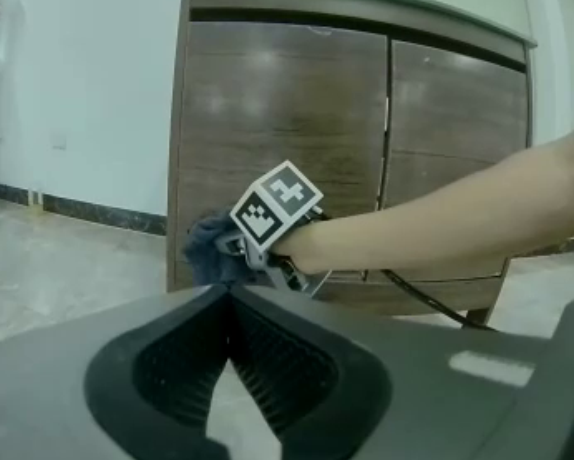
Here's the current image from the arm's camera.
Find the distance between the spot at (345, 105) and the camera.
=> 395 millimetres.
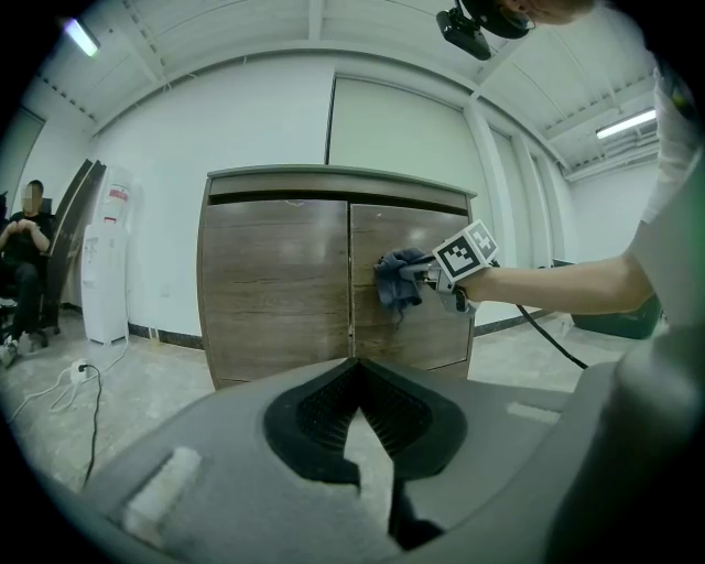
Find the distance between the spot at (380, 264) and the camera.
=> 357 millimetres.
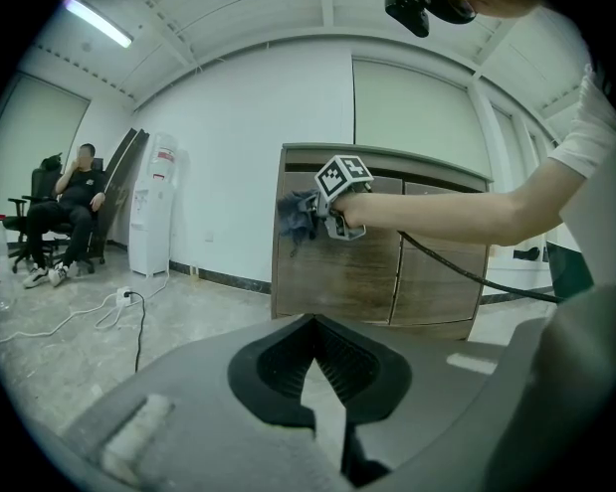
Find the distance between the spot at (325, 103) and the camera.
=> 886 millimetres.
